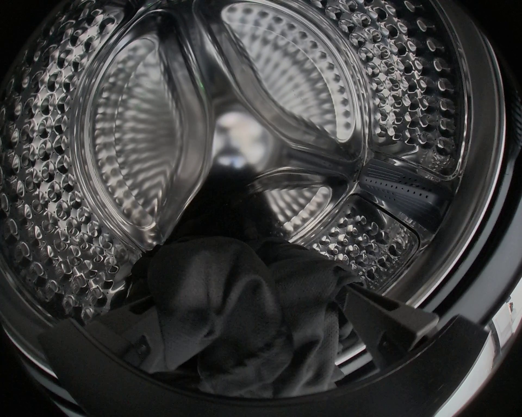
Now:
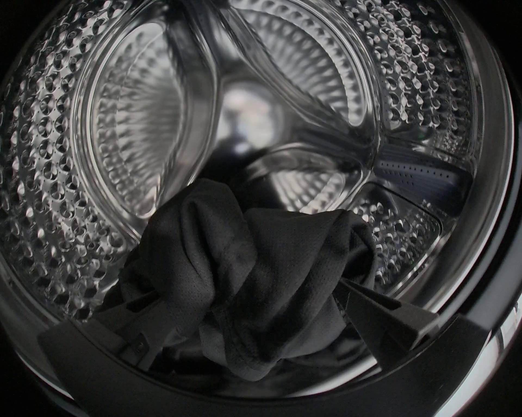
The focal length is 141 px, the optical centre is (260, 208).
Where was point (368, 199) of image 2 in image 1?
[353, 208]
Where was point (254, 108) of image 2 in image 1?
[246, 133]
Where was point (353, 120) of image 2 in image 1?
[341, 133]
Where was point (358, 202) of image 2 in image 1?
[343, 213]
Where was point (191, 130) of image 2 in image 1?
[189, 154]
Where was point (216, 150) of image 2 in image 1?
[212, 171]
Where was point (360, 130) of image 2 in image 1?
[347, 146]
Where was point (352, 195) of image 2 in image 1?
[338, 205]
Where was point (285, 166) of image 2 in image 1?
[276, 185]
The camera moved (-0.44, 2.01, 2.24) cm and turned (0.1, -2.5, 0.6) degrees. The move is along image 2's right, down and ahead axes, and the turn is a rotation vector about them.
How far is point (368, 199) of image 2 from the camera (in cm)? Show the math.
In image 1: (353, 208)
Lens distortion: too large to triangulate
Depth ≈ 24.0 cm
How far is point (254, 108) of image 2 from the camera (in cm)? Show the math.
In image 1: (246, 133)
Lens distortion: too large to triangulate
Depth ≈ 13.3 cm
